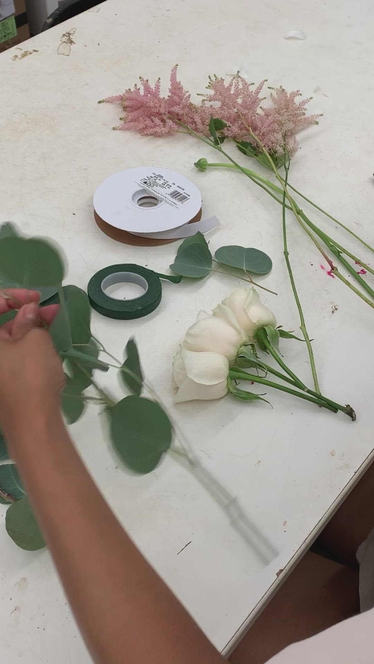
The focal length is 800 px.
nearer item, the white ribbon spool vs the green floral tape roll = The green floral tape roll
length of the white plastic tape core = 2.1 inches
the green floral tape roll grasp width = 3.4 inches
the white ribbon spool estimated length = 6.3 inches
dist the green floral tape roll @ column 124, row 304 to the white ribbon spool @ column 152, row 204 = 8.5 inches
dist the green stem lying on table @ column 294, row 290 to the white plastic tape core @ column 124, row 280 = 8.0 inches
